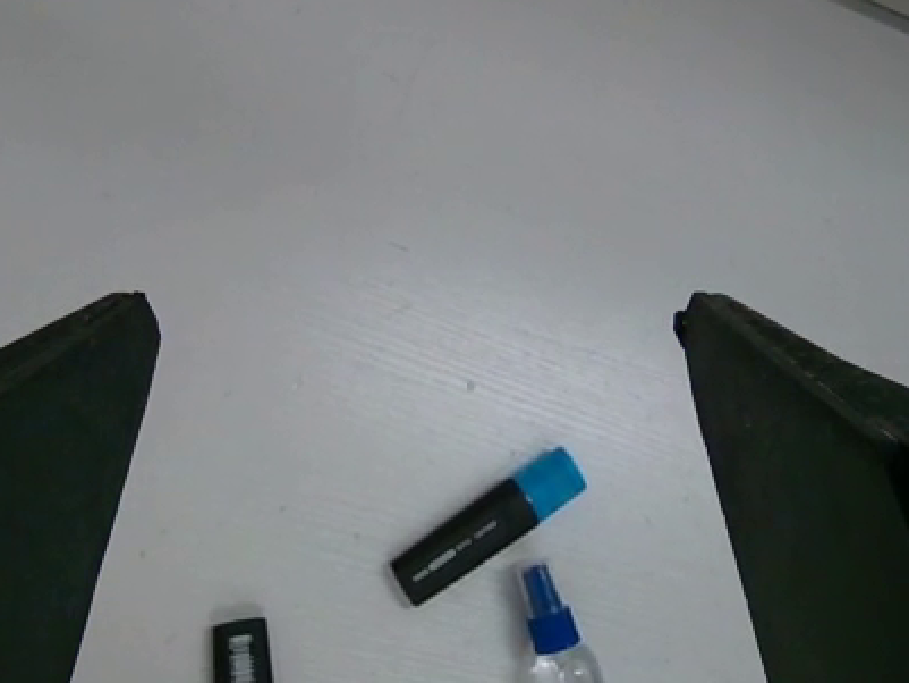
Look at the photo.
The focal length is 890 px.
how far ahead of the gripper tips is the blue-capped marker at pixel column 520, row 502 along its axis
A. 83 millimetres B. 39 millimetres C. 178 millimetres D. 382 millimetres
A
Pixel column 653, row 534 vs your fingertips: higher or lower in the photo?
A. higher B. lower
B
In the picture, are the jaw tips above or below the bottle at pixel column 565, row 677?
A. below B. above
B
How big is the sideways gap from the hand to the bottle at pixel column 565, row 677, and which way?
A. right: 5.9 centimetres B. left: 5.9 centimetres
A
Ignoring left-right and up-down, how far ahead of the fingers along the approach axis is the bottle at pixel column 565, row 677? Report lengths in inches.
0.5 inches.
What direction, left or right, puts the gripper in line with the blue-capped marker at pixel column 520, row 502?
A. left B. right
B
